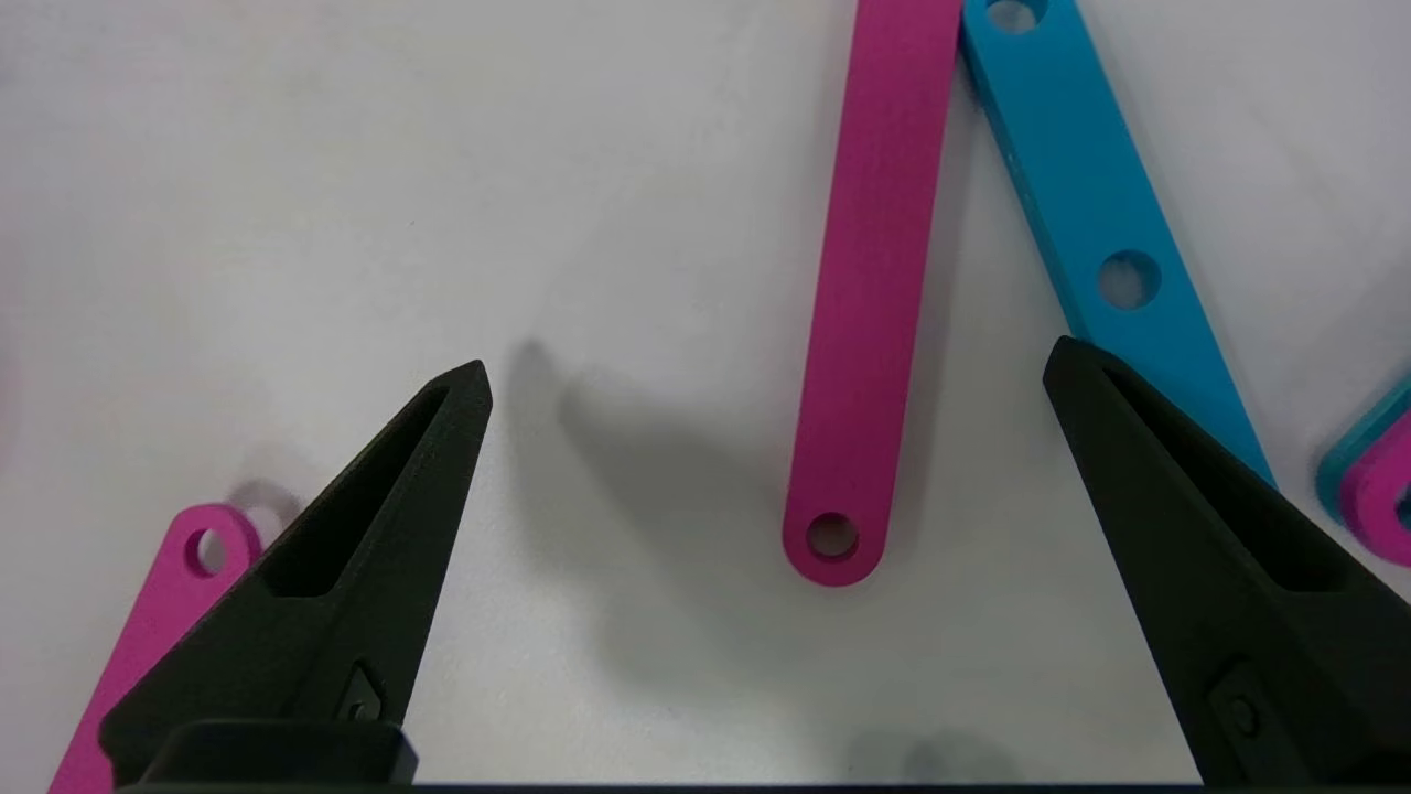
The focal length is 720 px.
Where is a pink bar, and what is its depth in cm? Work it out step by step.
Location: (850, 290)
Edges: (819, 282), (919, 296)
Size in the image = √((919 - 819)² + (296 - 282)²) = 101 px
True size ≈ 1.7 cm
Depth = focal length × true size / size in the image = 720 × 1.7 / 101 = 12.1 cm
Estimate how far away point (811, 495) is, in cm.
12.3
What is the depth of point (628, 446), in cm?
13.6
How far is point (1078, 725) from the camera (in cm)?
12.4
